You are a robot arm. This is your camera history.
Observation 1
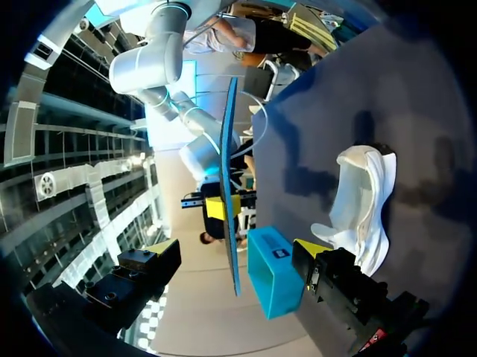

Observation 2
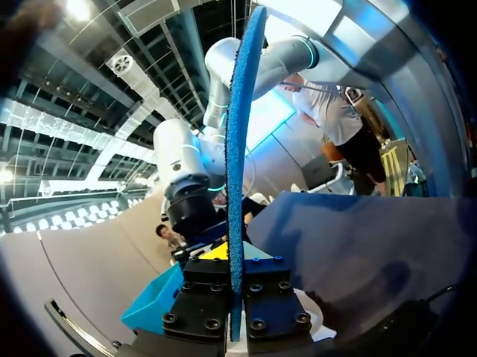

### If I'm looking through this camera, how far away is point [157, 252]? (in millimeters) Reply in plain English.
From the viewpoint of this photo, point [157, 252] is 2118 mm away.

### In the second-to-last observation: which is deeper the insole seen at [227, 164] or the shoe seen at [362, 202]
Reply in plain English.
Of the insole seen at [227, 164] and the shoe seen at [362, 202], the one sitting further away is the shoe.

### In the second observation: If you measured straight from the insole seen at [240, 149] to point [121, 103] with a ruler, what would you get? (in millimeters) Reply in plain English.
The direct distance between the insole seen at [240, 149] and point [121, 103] works out to 5573 mm.

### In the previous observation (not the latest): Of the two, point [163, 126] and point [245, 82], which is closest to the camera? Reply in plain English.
Comparing point [163, 126] and point [245, 82], the smaller distance from the camera belongs to point [245, 82].

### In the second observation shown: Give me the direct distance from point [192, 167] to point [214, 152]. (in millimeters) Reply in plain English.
The Euclidean distance from point [192, 167] to point [214, 152] measures 109 mm.

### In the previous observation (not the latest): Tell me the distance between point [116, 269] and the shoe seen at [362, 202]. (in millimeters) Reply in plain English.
Going straight from point [116, 269] to the shoe seen at [362, 202] covers 319 mm.

